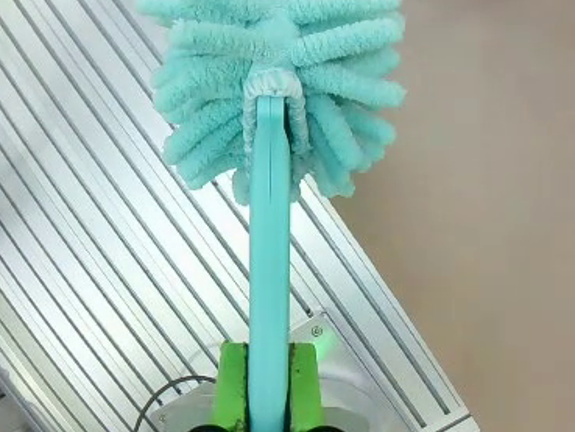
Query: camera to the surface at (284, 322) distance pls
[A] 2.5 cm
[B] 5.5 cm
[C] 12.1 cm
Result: [C] 12.1 cm
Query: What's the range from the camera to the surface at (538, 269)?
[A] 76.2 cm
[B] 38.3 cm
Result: [B] 38.3 cm
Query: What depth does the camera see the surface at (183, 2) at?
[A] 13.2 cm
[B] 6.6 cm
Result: [A] 13.2 cm
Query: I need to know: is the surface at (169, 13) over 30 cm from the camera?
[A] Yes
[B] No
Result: [B] No
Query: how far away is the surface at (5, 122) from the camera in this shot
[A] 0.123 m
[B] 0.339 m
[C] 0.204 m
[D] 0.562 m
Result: [D] 0.562 m
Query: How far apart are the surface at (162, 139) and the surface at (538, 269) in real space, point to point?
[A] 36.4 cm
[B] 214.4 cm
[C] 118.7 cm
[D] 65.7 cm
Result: [A] 36.4 cm
